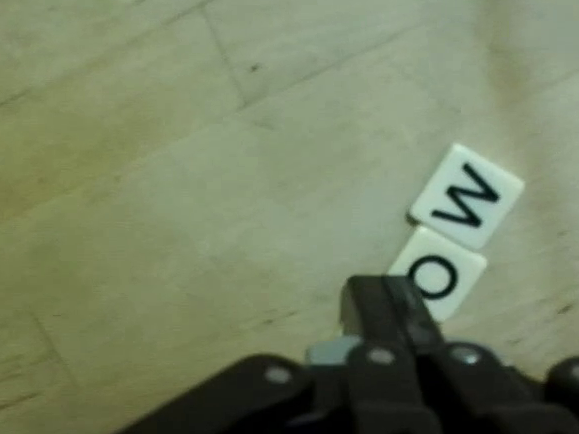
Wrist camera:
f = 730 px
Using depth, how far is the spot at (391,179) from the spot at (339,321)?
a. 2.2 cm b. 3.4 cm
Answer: b
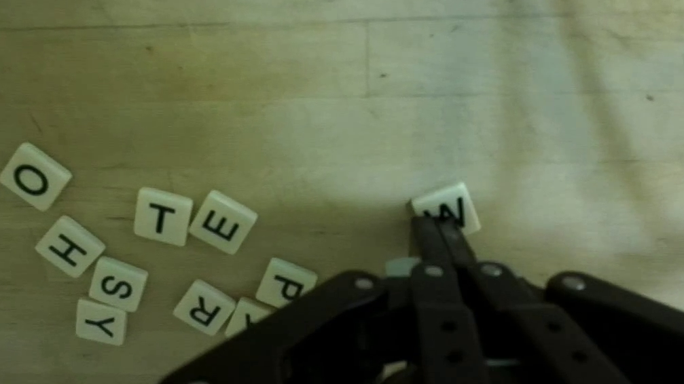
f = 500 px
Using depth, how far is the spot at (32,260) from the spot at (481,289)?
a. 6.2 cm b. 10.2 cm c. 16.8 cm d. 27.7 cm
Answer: c
